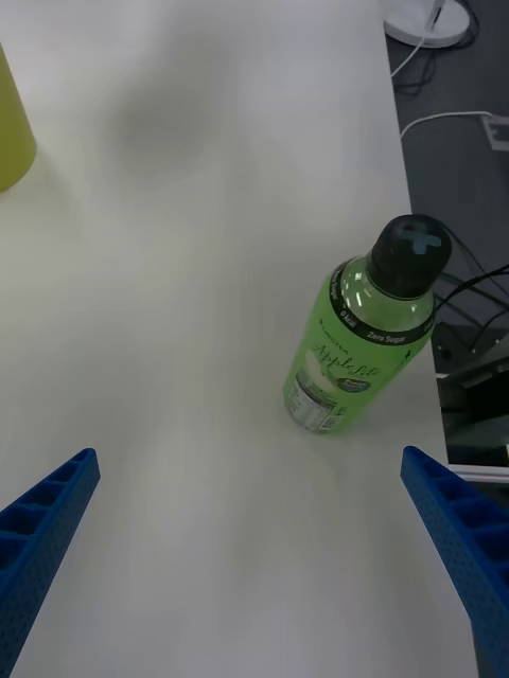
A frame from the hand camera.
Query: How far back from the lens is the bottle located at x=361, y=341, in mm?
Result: 205 mm.
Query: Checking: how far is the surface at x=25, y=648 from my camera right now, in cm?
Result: 26.7 cm.
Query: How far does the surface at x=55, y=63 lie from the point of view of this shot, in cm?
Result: 55.9 cm.
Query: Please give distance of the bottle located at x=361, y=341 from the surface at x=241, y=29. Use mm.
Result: 642 mm.
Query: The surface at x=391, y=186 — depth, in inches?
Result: 19.4 in.
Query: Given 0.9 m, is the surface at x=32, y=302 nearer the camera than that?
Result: Yep.
